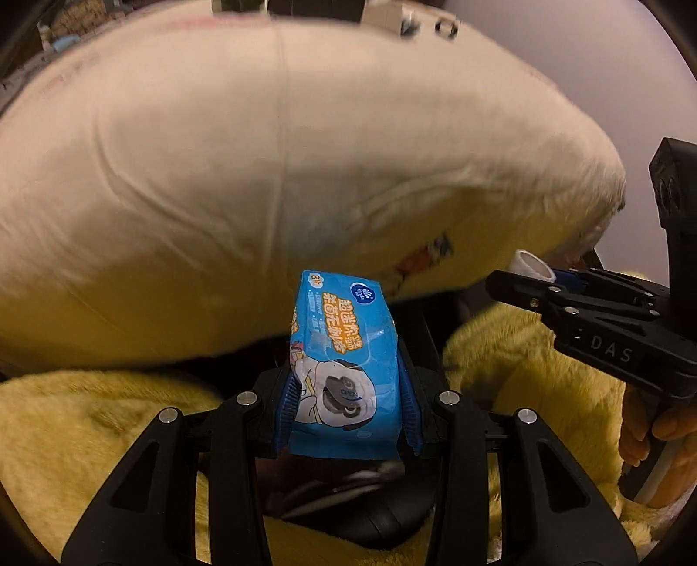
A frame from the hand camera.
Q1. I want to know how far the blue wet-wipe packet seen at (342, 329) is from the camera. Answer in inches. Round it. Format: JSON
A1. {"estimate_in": 4}

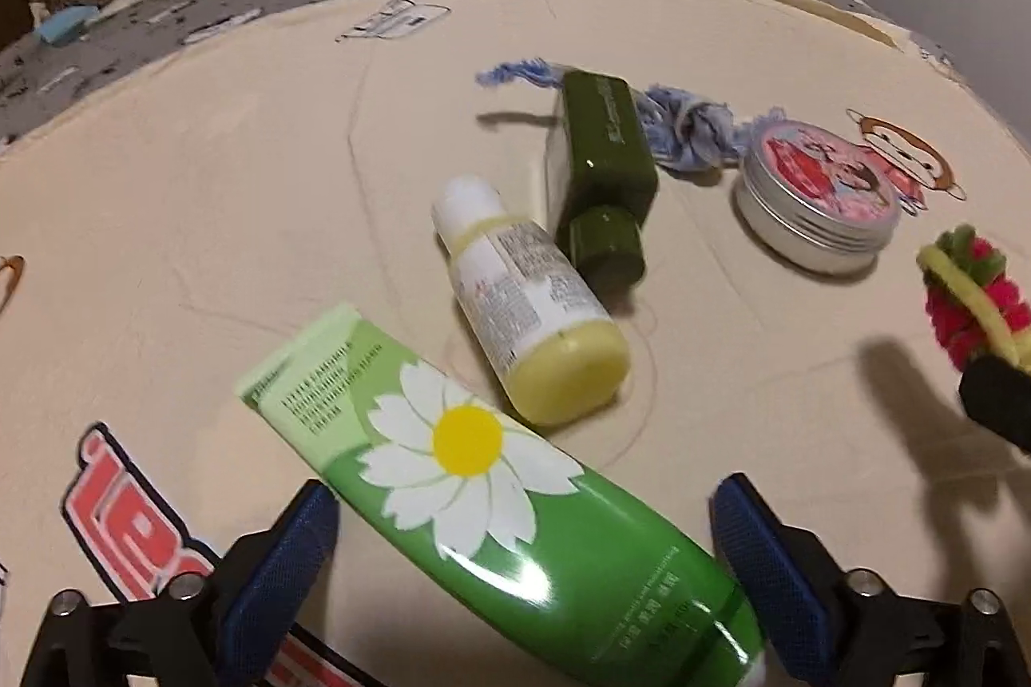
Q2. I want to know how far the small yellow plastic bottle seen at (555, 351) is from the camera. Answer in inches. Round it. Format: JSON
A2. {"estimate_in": 4}

